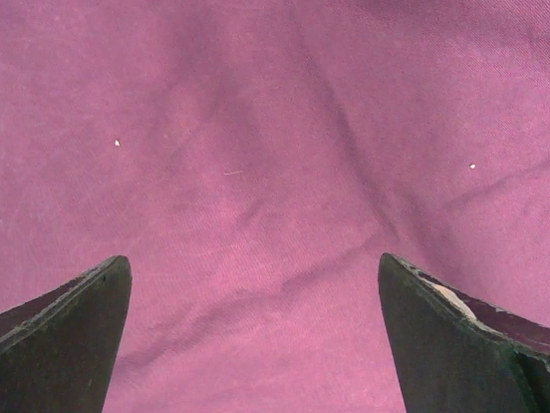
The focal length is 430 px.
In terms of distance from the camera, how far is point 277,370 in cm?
26.8

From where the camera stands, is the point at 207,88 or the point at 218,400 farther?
the point at 218,400

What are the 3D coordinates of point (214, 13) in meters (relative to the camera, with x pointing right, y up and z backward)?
(-0.029, 0.092, -0.205)

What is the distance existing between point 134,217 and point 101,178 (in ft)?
0.09

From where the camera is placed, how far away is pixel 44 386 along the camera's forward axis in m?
0.09

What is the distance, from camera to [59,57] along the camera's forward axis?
8.45 inches

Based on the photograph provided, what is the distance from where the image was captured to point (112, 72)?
0.708 feet

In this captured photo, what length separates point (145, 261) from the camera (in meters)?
0.25

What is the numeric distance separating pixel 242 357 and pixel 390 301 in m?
0.16

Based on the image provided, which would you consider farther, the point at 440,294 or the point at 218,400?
the point at 218,400

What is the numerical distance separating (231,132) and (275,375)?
154 mm

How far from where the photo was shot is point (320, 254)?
0.24m

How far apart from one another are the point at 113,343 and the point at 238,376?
16.1cm

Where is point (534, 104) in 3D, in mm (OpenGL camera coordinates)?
(125, 49, -212)

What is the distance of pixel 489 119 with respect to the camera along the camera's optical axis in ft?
0.70

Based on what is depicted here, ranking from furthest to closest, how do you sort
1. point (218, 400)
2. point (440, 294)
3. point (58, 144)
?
point (218, 400)
point (58, 144)
point (440, 294)

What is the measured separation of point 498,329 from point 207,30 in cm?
18.1

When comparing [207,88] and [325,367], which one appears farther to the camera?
[325,367]

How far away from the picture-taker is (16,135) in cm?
22.9

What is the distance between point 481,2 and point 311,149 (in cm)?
10.1

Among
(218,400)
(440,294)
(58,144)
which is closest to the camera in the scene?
(440,294)

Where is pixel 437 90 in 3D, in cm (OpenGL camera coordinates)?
(7.9, 5.6, -21.1)

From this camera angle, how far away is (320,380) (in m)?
0.27
